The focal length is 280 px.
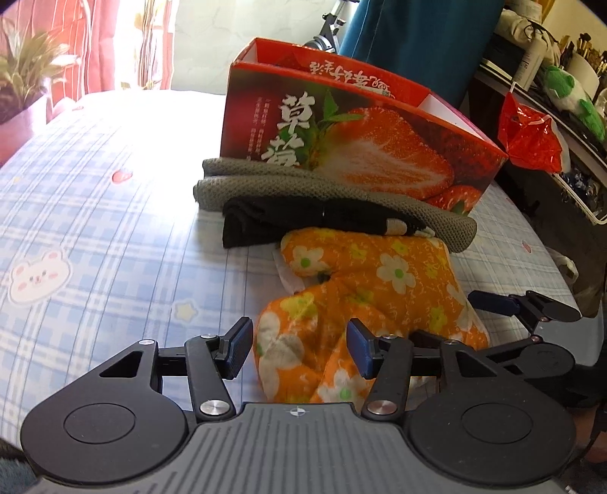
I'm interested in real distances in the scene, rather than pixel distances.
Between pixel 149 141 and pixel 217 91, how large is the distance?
72.04 inches

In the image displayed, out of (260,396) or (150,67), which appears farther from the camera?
(150,67)

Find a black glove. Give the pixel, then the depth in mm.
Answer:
(288, 220), 220 mm

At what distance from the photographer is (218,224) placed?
24.4cm

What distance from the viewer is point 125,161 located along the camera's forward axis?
27.1 centimetres

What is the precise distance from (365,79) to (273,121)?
0.264 metres

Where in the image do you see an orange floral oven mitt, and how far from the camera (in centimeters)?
[379,281], 20.2 centimeters

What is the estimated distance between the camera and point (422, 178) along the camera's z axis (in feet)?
0.900

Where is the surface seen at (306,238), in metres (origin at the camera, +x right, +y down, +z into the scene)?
(0.006, -0.013, 0.214)

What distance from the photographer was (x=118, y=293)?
17.6cm

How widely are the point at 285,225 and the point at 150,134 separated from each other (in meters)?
0.257

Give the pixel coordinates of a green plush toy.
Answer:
[577, 99]

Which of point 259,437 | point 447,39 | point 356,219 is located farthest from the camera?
point 447,39

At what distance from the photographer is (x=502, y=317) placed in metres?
0.257

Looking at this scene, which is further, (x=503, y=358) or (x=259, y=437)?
(x=503, y=358)

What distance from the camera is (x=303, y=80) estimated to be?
0.197m

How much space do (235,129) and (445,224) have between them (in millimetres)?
226

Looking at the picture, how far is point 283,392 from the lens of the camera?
14.7 cm

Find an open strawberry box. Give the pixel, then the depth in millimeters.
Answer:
(379, 144), 245 millimeters

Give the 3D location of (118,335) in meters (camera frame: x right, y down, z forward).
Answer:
(-0.121, 0.053, 0.157)

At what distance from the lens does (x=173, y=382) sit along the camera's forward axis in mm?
150

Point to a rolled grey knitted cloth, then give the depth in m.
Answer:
[342,190], 0.247 m

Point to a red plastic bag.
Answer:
(531,137)
